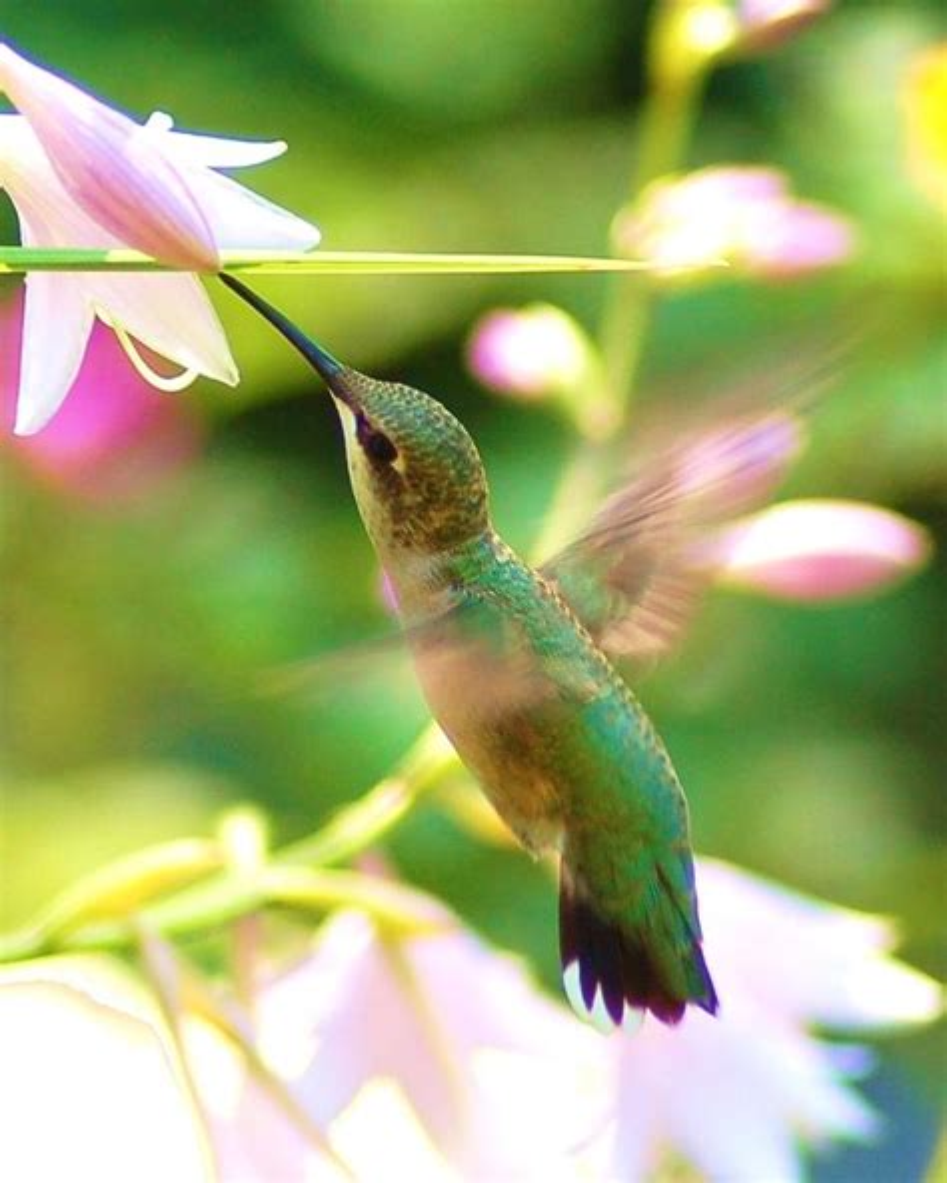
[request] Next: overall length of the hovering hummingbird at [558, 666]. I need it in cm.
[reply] 8.6 cm
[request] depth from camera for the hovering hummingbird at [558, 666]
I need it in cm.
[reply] 36.7 cm
